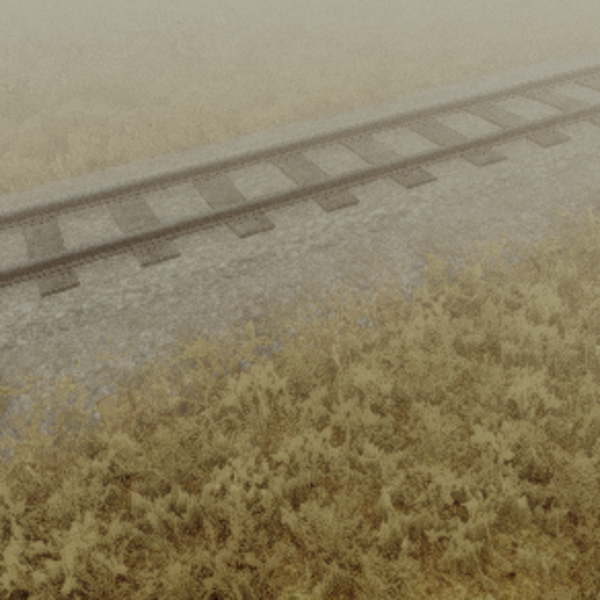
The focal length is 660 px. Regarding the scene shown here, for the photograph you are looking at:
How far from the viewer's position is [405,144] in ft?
33.8

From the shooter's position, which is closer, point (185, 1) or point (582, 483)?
point (582, 483)

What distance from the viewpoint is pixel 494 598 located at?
4539mm

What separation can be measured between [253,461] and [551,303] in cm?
361

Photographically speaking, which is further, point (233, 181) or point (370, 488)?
point (233, 181)

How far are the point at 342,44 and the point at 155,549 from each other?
14055 mm

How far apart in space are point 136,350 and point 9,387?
1.22 metres

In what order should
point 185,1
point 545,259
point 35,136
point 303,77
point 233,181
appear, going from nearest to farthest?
point 545,259
point 233,181
point 35,136
point 303,77
point 185,1

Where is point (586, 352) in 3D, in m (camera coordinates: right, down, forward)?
(2.98, 0.55, 6.55)

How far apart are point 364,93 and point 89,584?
10.3m

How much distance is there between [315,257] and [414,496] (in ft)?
11.1

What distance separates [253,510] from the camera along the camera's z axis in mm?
5641

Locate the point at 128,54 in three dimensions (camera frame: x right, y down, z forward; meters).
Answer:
(-4.43, -6.45, 18.09)

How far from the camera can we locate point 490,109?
11039 mm

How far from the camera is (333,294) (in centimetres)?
739

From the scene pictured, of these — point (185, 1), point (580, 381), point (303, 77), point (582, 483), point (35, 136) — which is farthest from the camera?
point (185, 1)

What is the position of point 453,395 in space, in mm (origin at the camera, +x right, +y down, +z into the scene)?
(1534, 952, 6368)

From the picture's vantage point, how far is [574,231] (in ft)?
27.4

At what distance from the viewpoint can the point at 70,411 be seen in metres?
6.55

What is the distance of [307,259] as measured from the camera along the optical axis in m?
8.04

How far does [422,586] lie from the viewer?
494cm

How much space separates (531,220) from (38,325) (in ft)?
19.9

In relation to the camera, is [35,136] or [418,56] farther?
[418,56]
